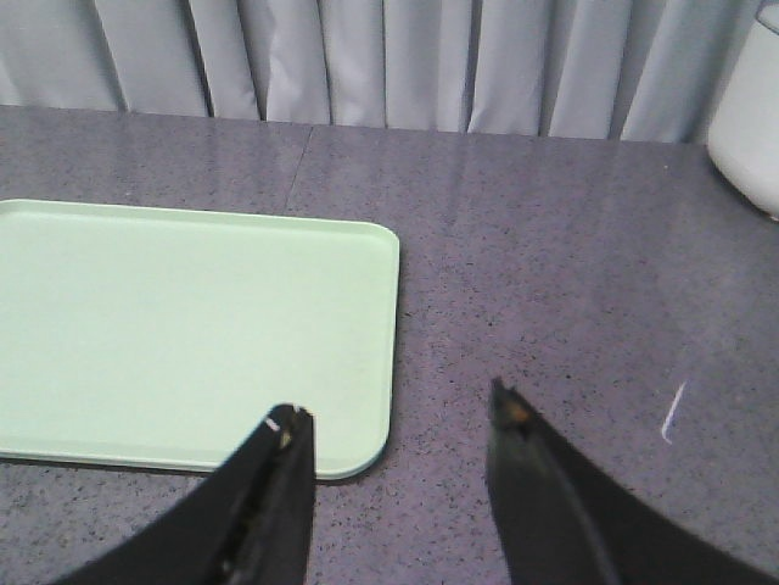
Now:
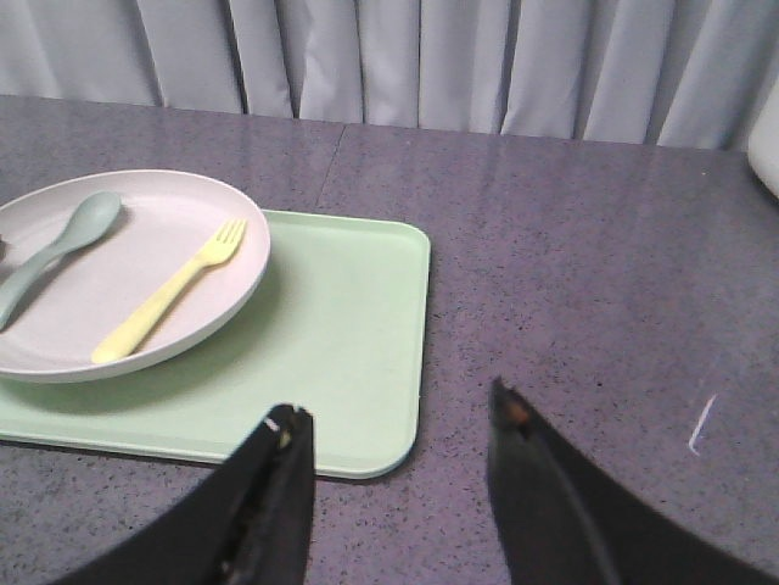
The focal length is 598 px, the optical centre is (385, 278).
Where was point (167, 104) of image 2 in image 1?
[130, 109]
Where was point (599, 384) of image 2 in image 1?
[568, 376]
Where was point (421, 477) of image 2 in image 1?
[394, 475]
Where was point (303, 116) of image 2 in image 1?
[270, 118]
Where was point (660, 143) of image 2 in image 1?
[623, 137]
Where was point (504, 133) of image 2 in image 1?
[471, 131]
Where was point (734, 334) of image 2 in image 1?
[697, 323]
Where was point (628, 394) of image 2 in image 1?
[596, 385]
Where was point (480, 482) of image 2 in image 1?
[453, 477]
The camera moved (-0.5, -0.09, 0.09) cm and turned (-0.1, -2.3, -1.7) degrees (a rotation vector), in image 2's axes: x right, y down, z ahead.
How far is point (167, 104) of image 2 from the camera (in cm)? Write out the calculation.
In image 1: (130, 109)
Lens distortion: small
With the camera's turn undone = (130, 109) rotated by (0.1, 2.3, 1.7) degrees = (163, 104)
Disparity in x = 163 − 167 = -4 px, too small to triangulate
Estimated depth ≈ 75.3 cm
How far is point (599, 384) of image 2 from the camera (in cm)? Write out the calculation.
In image 1: (568, 376)
Lens distortion: small
With the camera's turn undone = (568, 376) rotated by (0.1, 2.3, 1.7) degrees = (592, 382)
Disparity in x = 592 − 599 = -7 px, too small to triangulate
Estimated depth ≈ 41.0 cm
